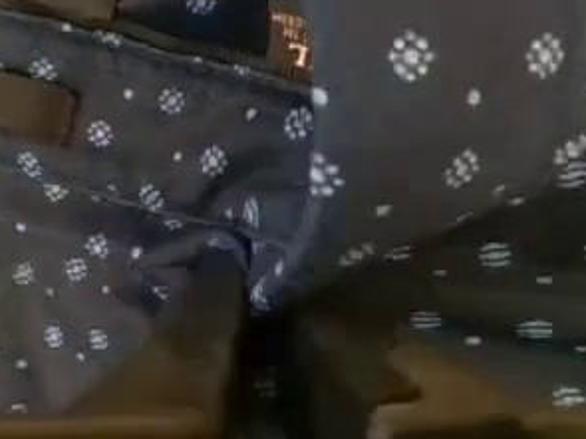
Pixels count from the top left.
### Which one's nearer, the point at (352, 314) or the point at (78, 10)?
point at (352, 314)

### How far is the point at (251, 124) from where the picture was taken (millimeters)? Roughly is fine. Just the number.
110

### Ranking the point at (412, 130) and the point at (493, 358) by distance from the camera, which comes out farther?
point at (493, 358)

